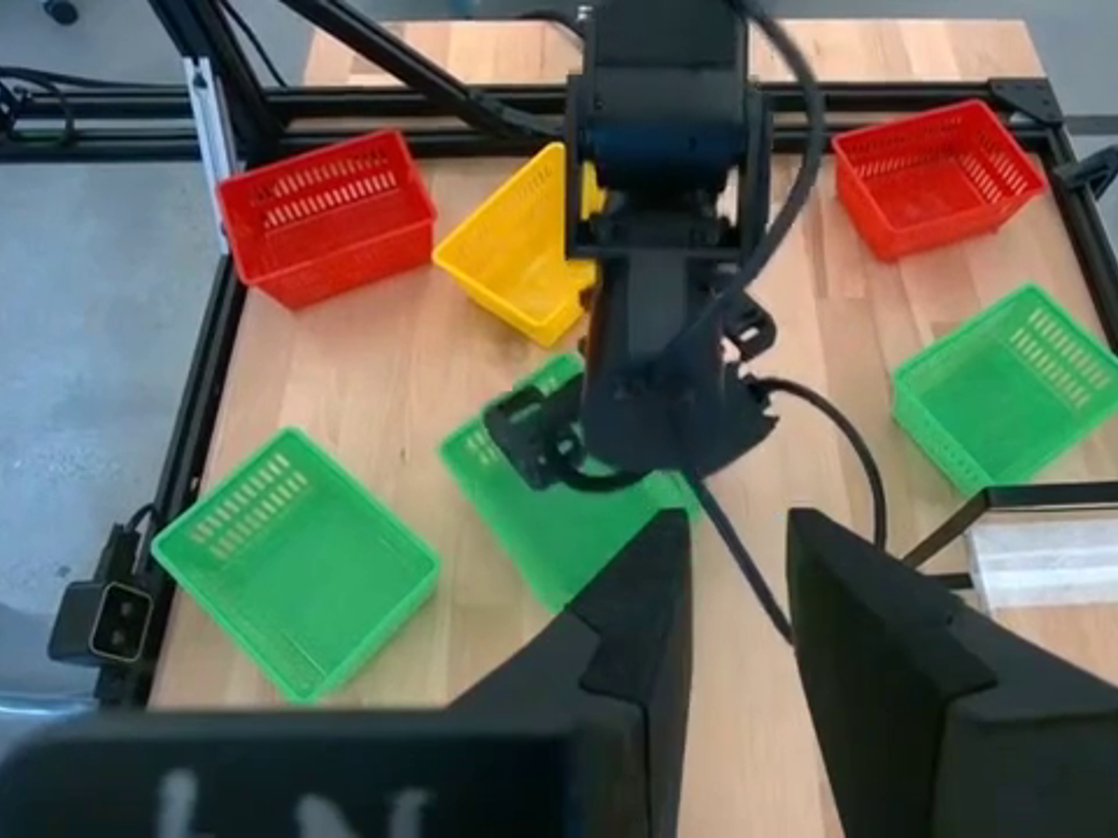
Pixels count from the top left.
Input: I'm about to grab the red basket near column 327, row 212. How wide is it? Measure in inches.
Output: About 6.3 inches, judging by the image.
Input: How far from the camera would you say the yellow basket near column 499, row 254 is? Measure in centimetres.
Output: Roughly 62.3 centimetres from the viewpoint.
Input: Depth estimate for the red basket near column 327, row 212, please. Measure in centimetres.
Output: 65.3 centimetres, roughly.
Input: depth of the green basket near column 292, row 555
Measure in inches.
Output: The camera is 20.7 inches from the green basket near column 292, row 555.
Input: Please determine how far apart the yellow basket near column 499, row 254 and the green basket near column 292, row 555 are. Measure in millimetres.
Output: About 282 millimetres apart.
